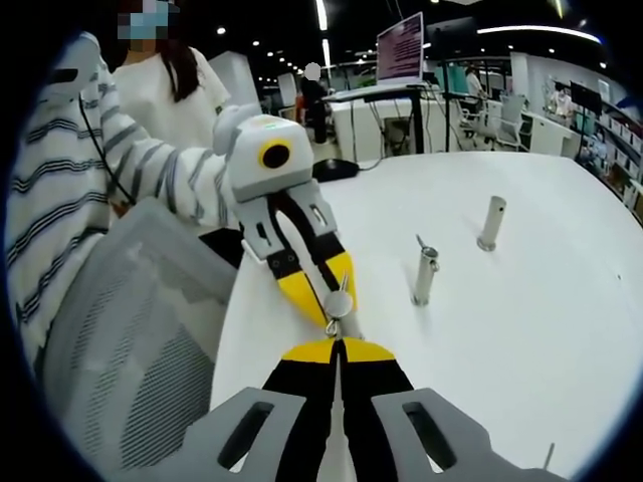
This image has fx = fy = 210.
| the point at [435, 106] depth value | 148.0 cm |
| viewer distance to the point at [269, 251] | 16.0 cm |
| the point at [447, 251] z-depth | 22.2 cm |
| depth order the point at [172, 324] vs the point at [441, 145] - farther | the point at [441, 145] |
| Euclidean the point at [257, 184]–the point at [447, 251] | 21.2 cm |
